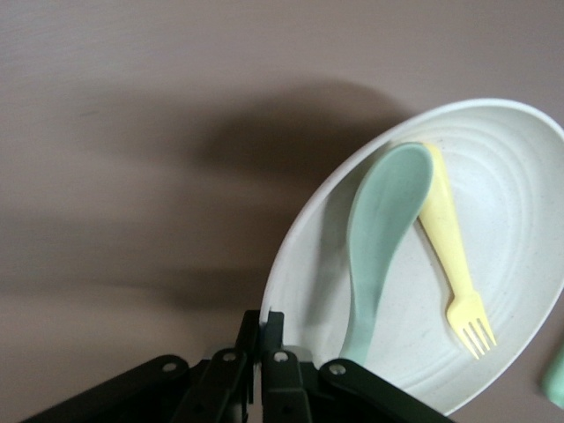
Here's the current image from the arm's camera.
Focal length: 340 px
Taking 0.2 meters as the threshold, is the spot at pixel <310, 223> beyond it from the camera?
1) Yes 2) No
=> 2)
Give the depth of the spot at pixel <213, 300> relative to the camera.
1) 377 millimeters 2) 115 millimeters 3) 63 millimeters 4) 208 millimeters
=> 4)
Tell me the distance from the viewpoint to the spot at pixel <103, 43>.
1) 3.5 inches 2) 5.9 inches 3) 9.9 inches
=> 2)
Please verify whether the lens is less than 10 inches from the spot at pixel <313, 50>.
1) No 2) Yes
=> 2)
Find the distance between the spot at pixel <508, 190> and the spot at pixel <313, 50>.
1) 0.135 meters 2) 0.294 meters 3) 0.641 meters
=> 1)
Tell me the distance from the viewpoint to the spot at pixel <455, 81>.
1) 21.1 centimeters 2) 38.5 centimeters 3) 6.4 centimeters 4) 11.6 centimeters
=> 1)
